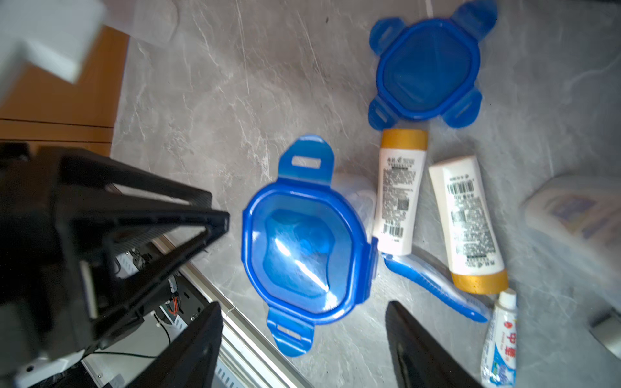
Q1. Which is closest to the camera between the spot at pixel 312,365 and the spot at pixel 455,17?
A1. The spot at pixel 455,17

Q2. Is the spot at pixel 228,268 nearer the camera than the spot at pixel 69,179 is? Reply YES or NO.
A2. NO

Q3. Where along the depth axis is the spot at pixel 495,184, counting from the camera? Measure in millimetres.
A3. 205 millimeters

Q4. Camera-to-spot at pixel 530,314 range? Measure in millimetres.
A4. 207 millimeters

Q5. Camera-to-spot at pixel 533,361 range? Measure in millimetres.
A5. 211 millimeters

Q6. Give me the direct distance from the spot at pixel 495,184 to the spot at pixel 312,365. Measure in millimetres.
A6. 316 millimeters

